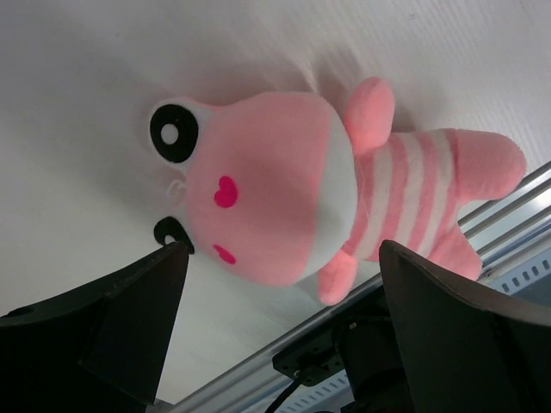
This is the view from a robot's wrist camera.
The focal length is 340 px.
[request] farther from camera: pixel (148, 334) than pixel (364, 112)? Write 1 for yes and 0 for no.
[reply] 0
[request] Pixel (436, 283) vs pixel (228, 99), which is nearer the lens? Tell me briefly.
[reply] Pixel (436, 283).
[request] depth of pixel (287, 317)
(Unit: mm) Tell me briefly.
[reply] Pixel (287, 317) sits about 324 mm away.
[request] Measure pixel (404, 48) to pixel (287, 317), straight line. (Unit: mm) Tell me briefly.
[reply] About 246 mm apart.
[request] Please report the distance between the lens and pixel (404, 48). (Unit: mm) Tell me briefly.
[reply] 200 mm or so.
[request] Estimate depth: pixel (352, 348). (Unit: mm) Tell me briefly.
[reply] Its depth is about 306 mm.
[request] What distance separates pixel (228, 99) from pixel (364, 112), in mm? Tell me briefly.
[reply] They're about 82 mm apart.
